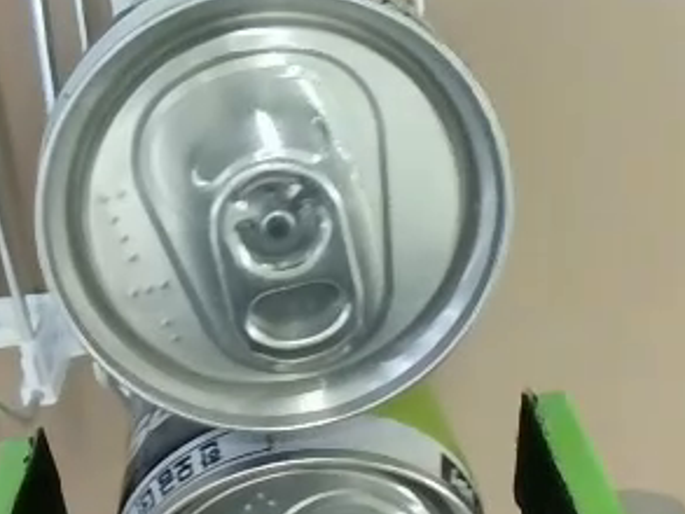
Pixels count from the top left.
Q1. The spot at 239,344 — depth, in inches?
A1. 3.9

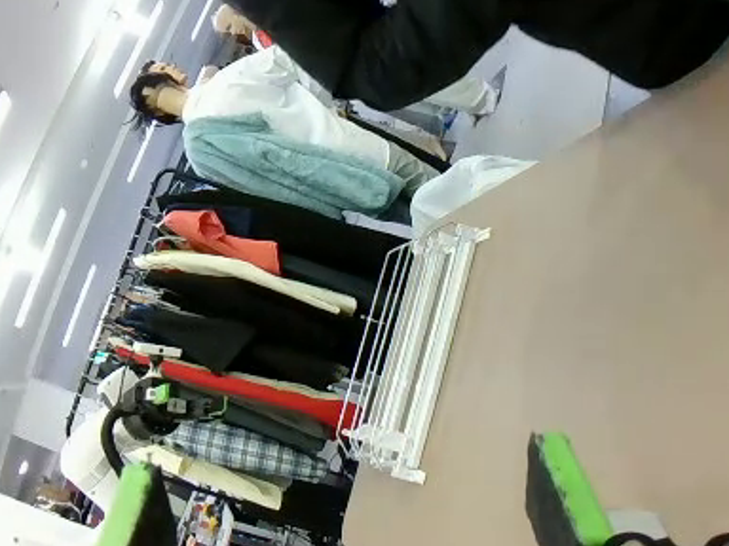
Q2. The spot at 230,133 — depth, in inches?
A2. 88.3

